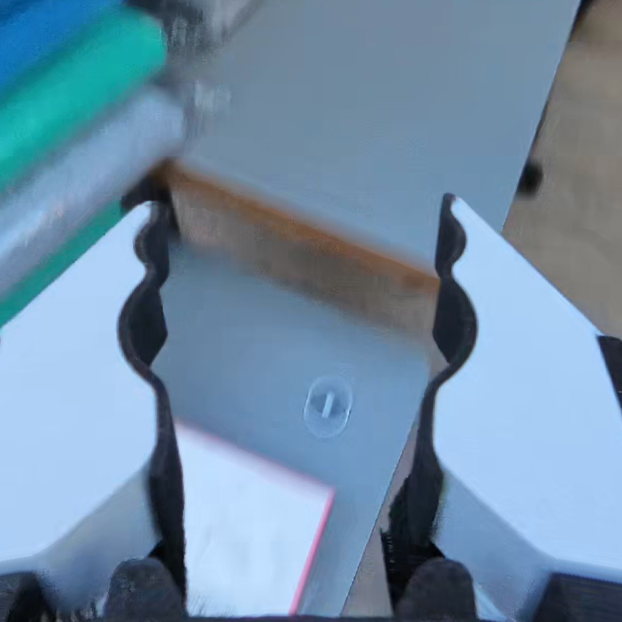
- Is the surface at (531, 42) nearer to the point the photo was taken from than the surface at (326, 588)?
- no
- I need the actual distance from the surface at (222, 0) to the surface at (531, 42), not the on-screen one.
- around 26.8 cm
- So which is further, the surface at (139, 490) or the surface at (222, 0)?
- the surface at (222, 0)
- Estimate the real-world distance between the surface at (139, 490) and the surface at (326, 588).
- around 36.6 cm
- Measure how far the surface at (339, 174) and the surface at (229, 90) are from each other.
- around 11.6 cm
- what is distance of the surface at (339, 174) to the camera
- around 41.9 cm
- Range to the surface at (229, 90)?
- around 44.7 cm
